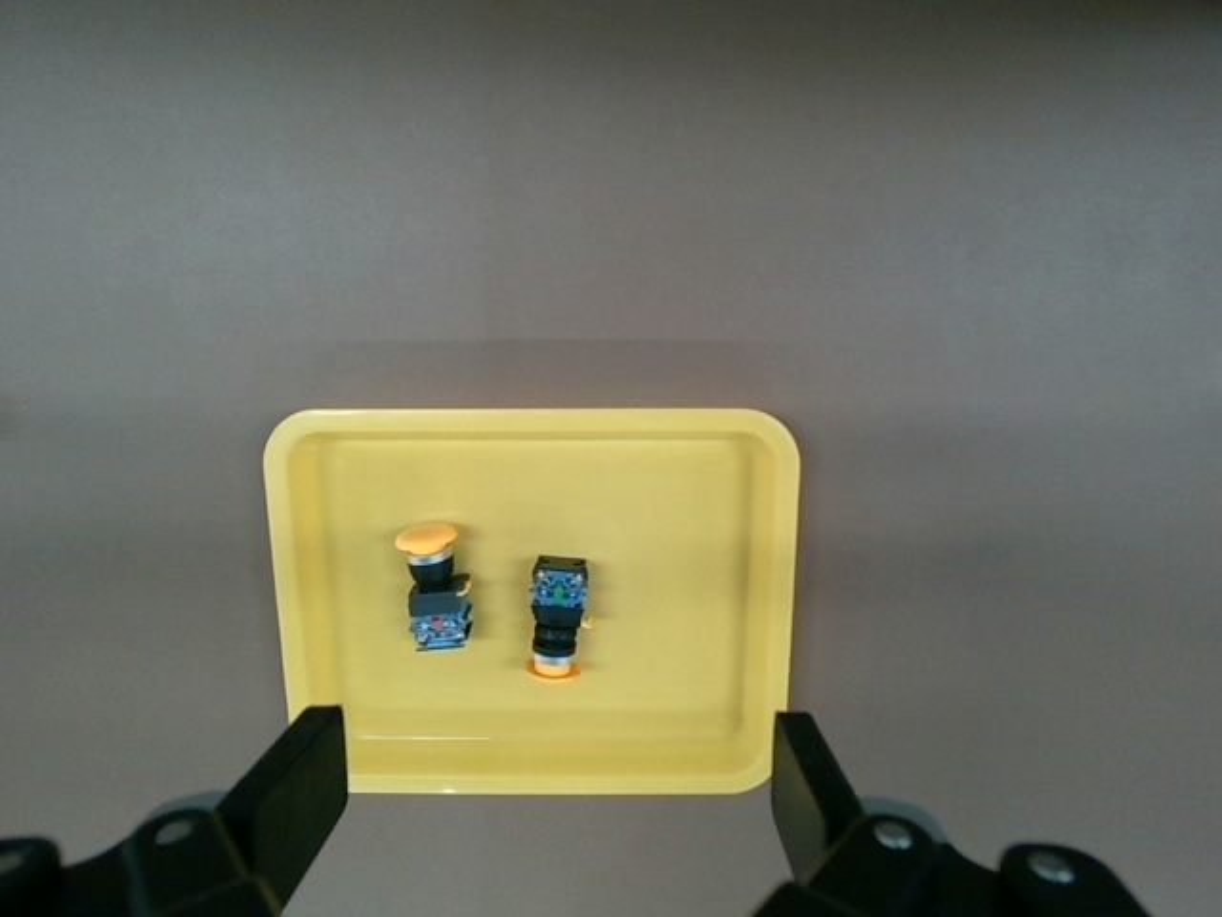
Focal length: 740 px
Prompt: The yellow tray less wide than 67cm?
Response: yes

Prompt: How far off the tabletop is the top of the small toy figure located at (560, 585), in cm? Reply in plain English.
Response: The top of the small toy figure located at (560, 585) is 3.1cm above the tabletop.

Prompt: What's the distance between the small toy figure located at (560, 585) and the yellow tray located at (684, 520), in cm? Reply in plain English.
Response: The segment joining the small toy figure located at (560, 585) and the yellow tray located at (684, 520) has a length of 9.2cm.

